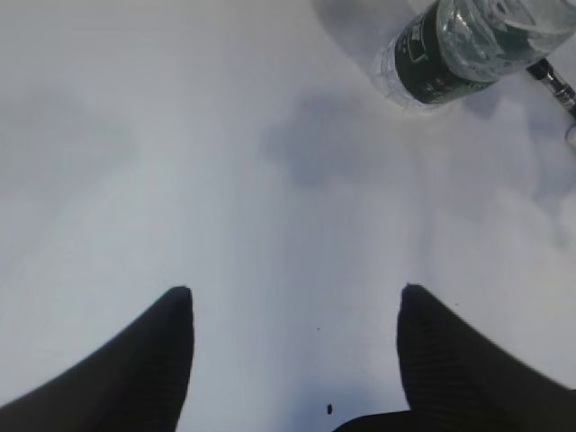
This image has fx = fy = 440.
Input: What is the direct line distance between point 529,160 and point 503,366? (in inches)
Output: 11 in
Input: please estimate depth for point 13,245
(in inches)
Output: 10 in
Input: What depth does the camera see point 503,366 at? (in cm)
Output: 8 cm
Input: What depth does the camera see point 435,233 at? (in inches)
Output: 12 in
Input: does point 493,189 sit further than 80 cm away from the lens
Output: no
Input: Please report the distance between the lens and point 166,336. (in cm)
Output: 10 cm
